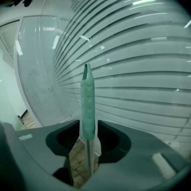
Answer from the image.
The spot at pixel (87, 100) and the spot at pixel (65, 100): distance, in centimeters? Spell it out.
Thirty-three centimetres.
Using depth, how far is the green grip seen at (88, 104) from the spot at pixel (104, 89), in centimeters? Spell it out.
Five centimetres.
Depth estimate for the green grip seen at (88, 104), please. Give it in centimeters. Spell it out.
Nine centimetres.
Where along the depth axis is the spot at pixel (87, 100), counting from the camera, in centimeters? Spell it out.
Nine centimetres.
Estimate the distance that separates the spot at pixel (37, 99) and the spot at pixel (109, 52). Give it in centimeters. Spell it out.
One hundred centimetres.
Distance of the spot at pixel (130, 57) from the lens, in centimeters? Spell it out.
Seven centimetres.
I need the actual distance from the spot at pixel (57, 44) to the spot at pixel (130, 57), not the on-screen one. Give it in centimeters. Spell it out.
Thirty centimetres.
